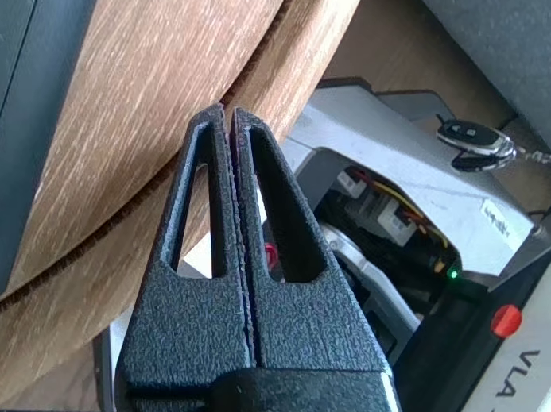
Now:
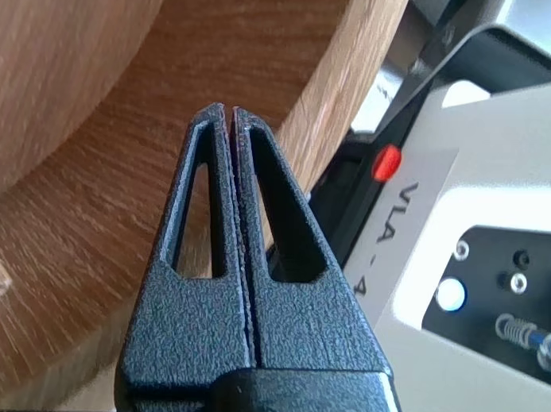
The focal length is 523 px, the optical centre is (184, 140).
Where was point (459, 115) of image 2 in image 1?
out of view
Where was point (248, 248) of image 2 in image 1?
on the gripper
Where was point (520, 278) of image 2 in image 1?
out of view
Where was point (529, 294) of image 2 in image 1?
out of view
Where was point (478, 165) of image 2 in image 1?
out of view
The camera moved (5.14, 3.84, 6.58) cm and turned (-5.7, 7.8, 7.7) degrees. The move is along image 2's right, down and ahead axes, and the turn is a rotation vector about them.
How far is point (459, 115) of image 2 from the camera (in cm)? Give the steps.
In image 1: out of view, so can't triangulate
Depth by eye ≈ 23.0 cm
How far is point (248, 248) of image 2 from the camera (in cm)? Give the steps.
In image 1: it moves with the camera, so can't triangulate
Depth by eye ≈ 8.6 cm
